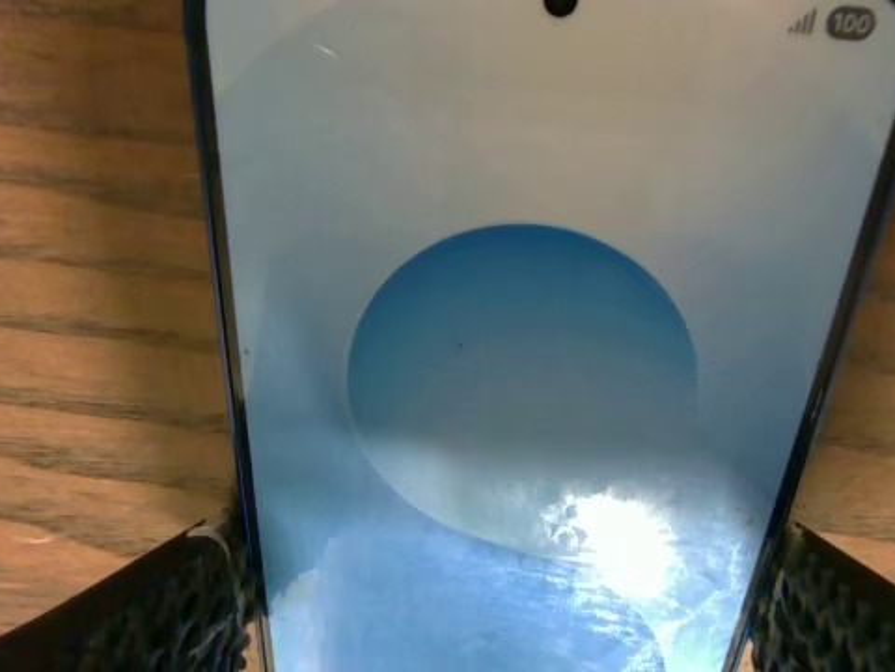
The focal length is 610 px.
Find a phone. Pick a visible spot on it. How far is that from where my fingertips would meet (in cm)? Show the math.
Where the fingertips would meet: at (506, 551), depth ≈ 9.5 cm
Phone: at (550, 193), depth ≈ 6.8 cm
Forward = object depth − fingertip depth = 6.8 − 9.5 = -2.7 cm
Right of the fingertips ≈ 0.5 cm
Down from the fingertips ≈ -5.0 cm
Total distance = √(forward² + right² + down²) = √((-2.7)² + 0.5² + (-5.0)²) = 5.7 cm
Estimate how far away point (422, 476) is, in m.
0.083
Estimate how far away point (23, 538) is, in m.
0.096
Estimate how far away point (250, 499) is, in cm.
8.6
